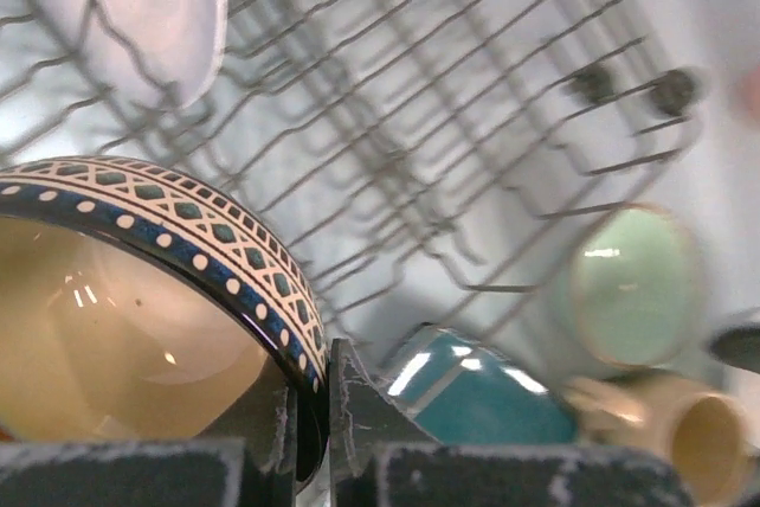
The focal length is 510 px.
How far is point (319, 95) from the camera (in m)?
0.356
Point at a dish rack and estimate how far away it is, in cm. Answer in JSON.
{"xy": [431, 130], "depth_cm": 38.4}
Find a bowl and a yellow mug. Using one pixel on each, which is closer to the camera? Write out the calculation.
Bowl: pixel (90, 296), depth: about 15.7 cm
Yellow mug: pixel (655, 411), depth: about 35.4 cm
Depths: 15.7 < 35.4
Closer to the camera: bowl
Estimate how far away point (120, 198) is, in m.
0.097
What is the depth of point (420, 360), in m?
0.361
